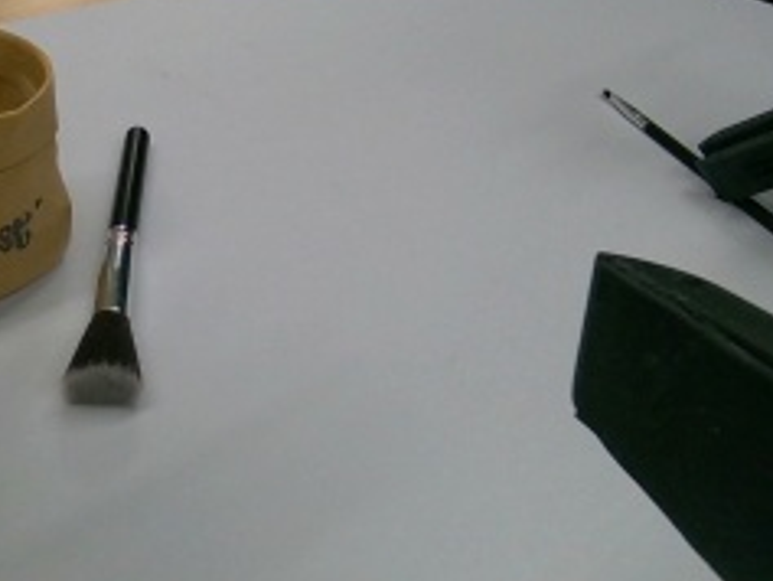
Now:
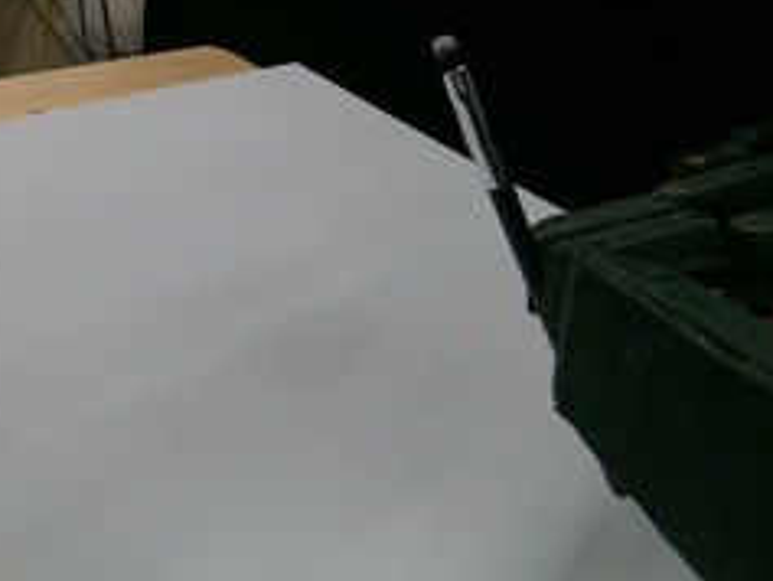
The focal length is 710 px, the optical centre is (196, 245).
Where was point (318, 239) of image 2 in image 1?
[582, 65]
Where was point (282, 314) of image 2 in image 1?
[559, 123]
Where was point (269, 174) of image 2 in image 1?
[521, 11]
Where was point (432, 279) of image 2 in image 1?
[708, 99]
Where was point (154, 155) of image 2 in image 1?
out of view
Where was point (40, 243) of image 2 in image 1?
[322, 64]
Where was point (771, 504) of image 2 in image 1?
on the gripper
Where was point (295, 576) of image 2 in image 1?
hidden
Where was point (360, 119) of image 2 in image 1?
out of view
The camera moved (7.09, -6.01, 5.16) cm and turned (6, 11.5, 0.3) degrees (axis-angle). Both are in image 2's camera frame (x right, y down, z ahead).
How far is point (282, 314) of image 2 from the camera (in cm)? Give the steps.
In image 1: (559, 123)
Lens distortion: small
With the camera's turn undone = (559, 123) rotated by (-6, -11.5, -0.3) degrees = (390, 204)
Shift in y = 204 - 314 = -110 px
Pixels from centre = 204 - 245 = -41 px
Depth = (focal length * move down - pixels from centre * move ahead) / shift = (710 * (-6.01) - (-41) * 5.16) / (-110) = (-4267.1 - (-211.56)) / (-110) = -4055.54 / (-110) = 36.9 cm
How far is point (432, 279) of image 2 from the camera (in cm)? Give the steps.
In image 1: (708, 99)
Lens distortion: small
With the camera's turn undone = (708, 99) rotated by (-6, -11.5, -0.3) degrees = (510, 185)
Shift in y = 185 - 279 = -94 px
Pixels from centre = 185 - 245 = -60 px
Depth = (focal length * move down - pixels from centre * move ahead) / shift = (710 * (-6.01) - (-60) * 5.16) / (-94) = (-4267.1 - (-309.6)) / (-94) = -3957.5 / (-94) = 42.1 cm
